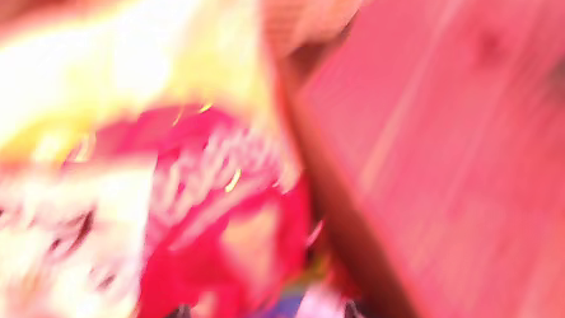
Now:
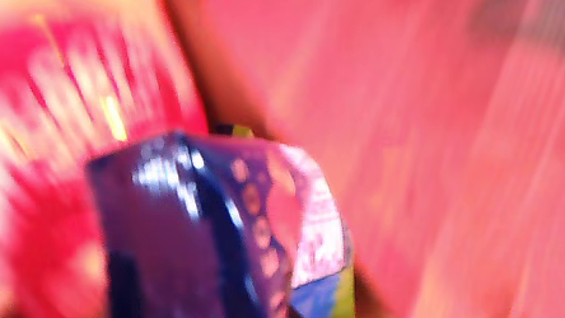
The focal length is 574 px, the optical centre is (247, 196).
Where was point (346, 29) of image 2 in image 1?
[436, 98]
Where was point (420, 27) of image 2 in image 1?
[504, 92]
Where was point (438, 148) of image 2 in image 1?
[527, 199]
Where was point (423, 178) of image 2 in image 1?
[514, 226]
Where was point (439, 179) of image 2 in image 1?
[530, 227]
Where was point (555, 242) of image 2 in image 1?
out of view
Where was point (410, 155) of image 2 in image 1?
[500, 206]
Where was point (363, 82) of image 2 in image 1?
[453, 142]
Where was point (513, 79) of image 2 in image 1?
out of view
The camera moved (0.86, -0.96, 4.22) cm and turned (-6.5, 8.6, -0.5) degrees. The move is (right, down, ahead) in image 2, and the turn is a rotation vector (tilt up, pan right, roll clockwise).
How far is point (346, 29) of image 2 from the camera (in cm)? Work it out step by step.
Match in image 1: (436, 98)
Lens distortion: small
With the camera's turn undone = (436, 98) rotated by (6.5, -8.6, 0.5) degrees = (349, 36)
Disparity in y = 36 - 29 = 7 px, too small to triangulate
Estimated depth ≈ 25.5 cm
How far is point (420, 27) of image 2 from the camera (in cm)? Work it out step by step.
Match in image 1: (504, 92)
Lens distortion: small
With the camera's turn undone = (504, 92) rotated by (6.5, -8.6, 0.5) degrees = (413, 32)
Disparity in x = 413 - 420 = -7 px, too small to triangulate
Estimated depth ≈ 26.6 cm
